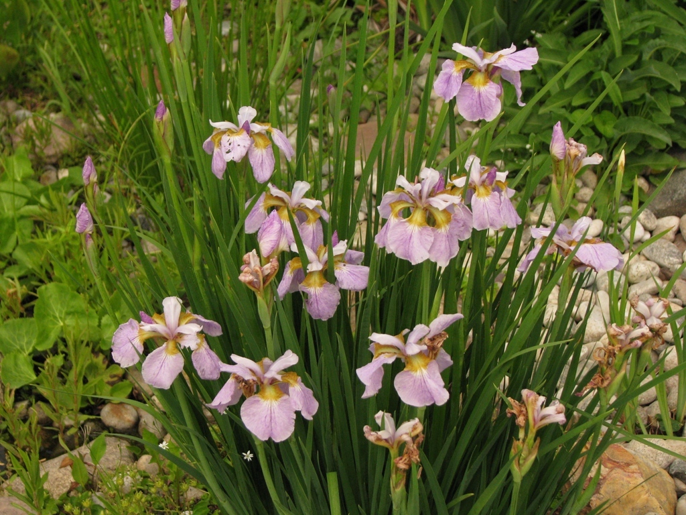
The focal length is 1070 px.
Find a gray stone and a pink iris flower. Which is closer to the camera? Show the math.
Gray stone: pixel (51, 138), depth ≈ 139.2 cm
Pink iris flower: pixel (268, 395), depth ≈ 70.3 cm
Compare the depths: 70.3 < 139.2
Closer: pink iris flower
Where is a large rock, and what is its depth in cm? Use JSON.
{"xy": [64, 467], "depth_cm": 99.9}
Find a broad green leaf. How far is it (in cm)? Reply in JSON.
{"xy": [61, 314], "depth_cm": 106.9}
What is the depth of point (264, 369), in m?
0.707
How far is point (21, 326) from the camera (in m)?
1.053
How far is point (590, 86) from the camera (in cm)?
129.1
